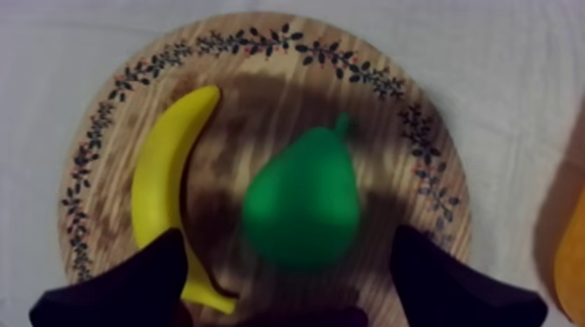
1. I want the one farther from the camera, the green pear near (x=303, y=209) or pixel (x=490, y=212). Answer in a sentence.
In this photo, of the green pear near (x=303, y=209) and pixel (x=490, y=212), the more distant one is pixel (x=490, y=212).
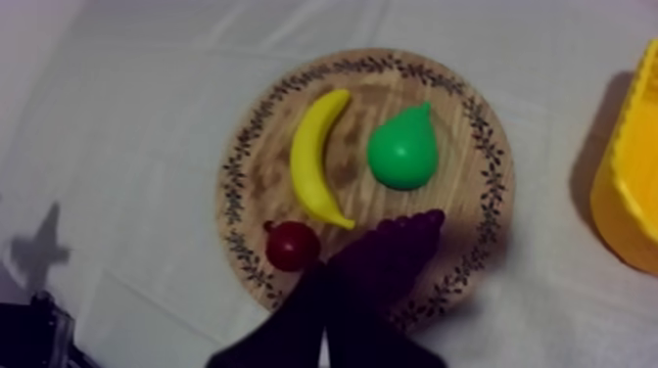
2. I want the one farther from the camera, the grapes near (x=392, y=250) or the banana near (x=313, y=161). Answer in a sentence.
In this photo, of the grapes near (x=392, y=250) and the banana near (x=313, y=161), the more distant one is the banana.
